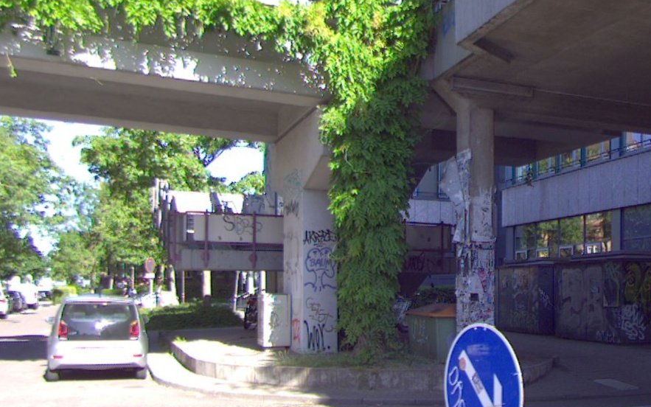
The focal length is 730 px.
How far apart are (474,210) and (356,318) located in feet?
8.74

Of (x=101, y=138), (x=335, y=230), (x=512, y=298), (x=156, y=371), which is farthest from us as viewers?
(x=101, y=138)

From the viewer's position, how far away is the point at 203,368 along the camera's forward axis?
1319cm

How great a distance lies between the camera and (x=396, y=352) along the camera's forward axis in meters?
12.0

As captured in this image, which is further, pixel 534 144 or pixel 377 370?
pixel 534 144

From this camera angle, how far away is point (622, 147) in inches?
935

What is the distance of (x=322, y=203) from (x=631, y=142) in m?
14.4

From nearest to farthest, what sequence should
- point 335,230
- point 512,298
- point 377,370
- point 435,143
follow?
point 377,370, point 335,230, point 435,143, point 512,298

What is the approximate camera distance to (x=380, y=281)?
11.8 meters

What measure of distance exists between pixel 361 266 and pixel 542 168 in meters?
19.0

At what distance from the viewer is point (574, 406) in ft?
30.7

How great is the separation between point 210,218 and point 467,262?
7449 mm

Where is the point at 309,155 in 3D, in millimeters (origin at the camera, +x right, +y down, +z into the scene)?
(-235, -796, 13379)

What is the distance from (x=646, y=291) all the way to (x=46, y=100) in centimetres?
1361

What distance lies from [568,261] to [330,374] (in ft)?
31.8

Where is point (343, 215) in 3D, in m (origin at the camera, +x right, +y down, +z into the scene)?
(0.32, 0.19, 11.83)

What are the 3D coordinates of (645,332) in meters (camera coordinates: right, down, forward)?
(7.83, 2.99, 16.64)

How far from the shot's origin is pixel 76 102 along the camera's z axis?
50.9 feet

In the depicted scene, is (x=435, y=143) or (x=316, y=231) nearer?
(x=316, y=231)

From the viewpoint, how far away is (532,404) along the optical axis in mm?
9558

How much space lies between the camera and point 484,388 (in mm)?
3056

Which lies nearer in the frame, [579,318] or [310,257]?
[310,257]

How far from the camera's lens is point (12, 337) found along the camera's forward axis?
2430 cm
